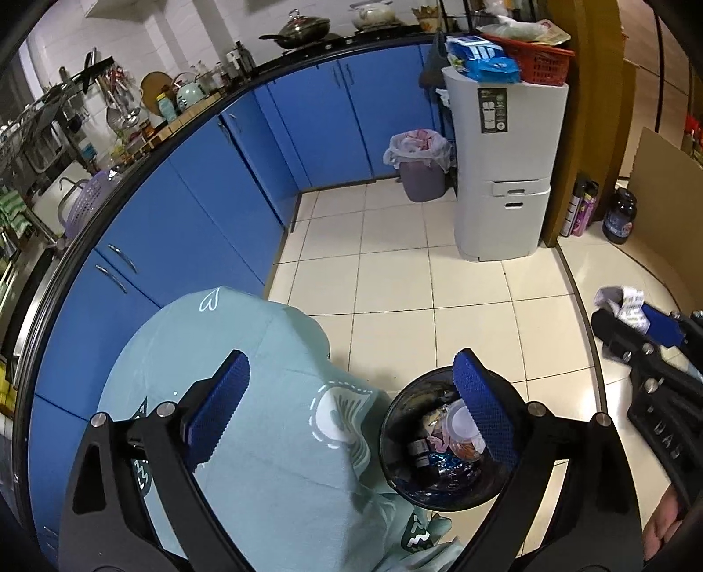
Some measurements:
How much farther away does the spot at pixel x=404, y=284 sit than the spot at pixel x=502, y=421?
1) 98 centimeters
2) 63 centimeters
1
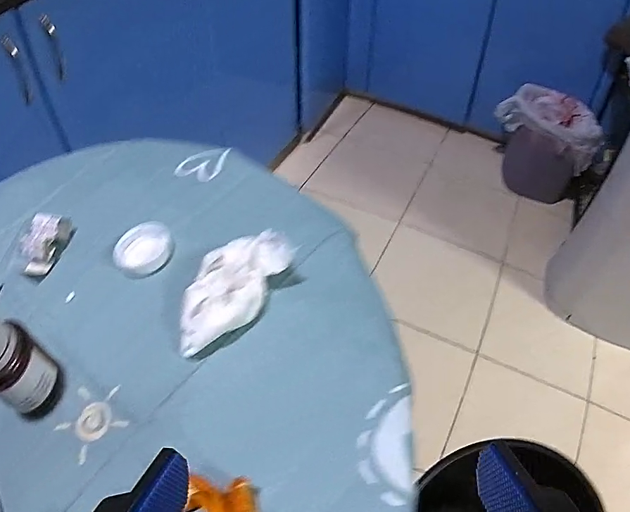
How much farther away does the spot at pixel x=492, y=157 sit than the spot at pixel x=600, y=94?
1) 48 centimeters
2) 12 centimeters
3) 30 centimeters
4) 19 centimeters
3
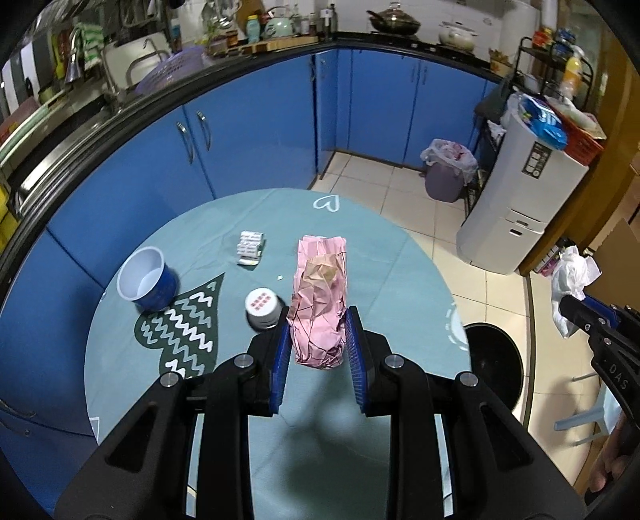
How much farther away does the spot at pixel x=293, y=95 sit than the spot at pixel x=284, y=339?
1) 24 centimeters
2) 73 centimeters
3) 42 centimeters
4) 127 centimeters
2
